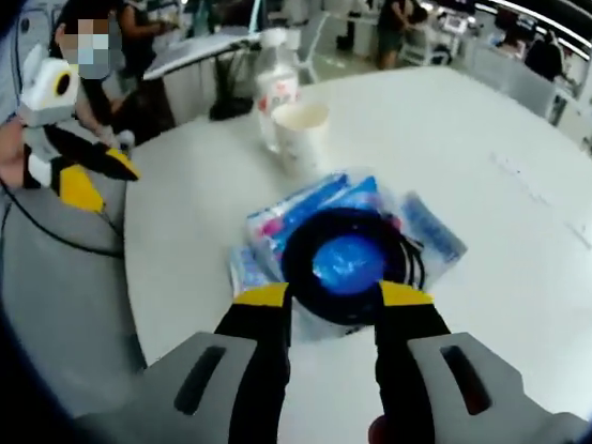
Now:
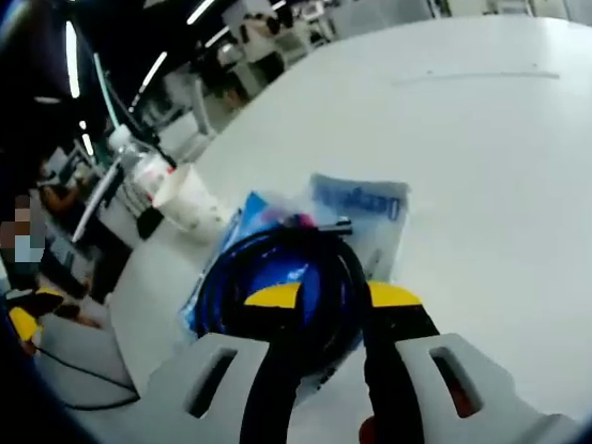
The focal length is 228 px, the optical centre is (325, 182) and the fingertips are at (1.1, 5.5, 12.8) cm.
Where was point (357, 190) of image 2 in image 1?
[437, 229]
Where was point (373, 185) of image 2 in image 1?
[448, 233]
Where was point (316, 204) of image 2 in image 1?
[403, 215]
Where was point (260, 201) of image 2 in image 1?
[374, 187]
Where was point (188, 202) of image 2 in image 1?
[309, 142]
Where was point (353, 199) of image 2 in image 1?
[431, 232]
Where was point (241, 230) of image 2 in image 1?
[344, 196]
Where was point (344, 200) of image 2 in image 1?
[425, 227]
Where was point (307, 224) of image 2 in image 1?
[397, 227]
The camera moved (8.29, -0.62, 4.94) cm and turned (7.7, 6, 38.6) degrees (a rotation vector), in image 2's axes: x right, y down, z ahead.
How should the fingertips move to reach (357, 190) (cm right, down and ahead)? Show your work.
Same point in image 1: (437, 229)
Lens distortion: too large to triangulate
Depth by eye ≈ 16.3 cm
Right of the camera = (x - centre x) × depth / focal length = (357 - 325) × 16.3 / 228 = 2.3 cm
Down from the camera = (y - centre y) × depth / focal length = (190 - 182) × 16.3 / 228 = 0.6 cm
Offset = (right, down, depth) - fingertips = (2.3, 0.6, 16.3) - (1.1, 5.5, 12.8) = (1.2, -4.9, 3.5) cm
Would closing now pinch that exact spot? no
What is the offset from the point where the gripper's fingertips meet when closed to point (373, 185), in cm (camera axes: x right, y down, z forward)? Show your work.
Same point in image 1: (448, 233)
Lens distortion: too large to triangulate
Depth by eye ≈ 15.5 cm
Right of the camera = (x - centre x) × depth / focal length = (373 - 325) × 15.5 / 228 = 3.3 cm
Down from the camera = (y - centre y) × depth / focal length = (185 - 182) × 15.5 / 228 = 0.2 cm
Offset = (right, down, depth) - fingertips = (3.3, 0.2, 15.5) - (1.1, 5.5, 12.8) = (2.2, -5.3, 2.7) cm
Would closing now pinch that exact spot? no
